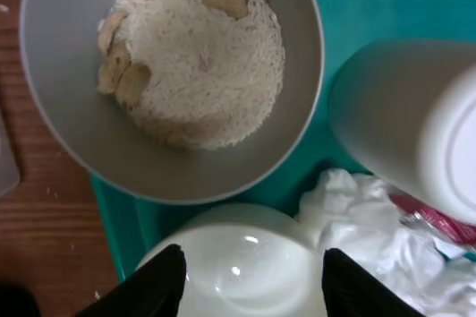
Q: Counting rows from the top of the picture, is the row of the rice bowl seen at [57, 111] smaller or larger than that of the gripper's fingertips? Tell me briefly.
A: The row number is smaller for the rice bowl seen at [57, 111].
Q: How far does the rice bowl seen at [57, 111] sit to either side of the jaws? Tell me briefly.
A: Probably 8.4 cm left.
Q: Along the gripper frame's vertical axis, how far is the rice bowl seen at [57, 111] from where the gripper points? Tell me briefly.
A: Nudge it 3.5 cm up.
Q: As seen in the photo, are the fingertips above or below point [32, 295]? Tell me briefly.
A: In the photo, the fingertips are above point [32, 295].
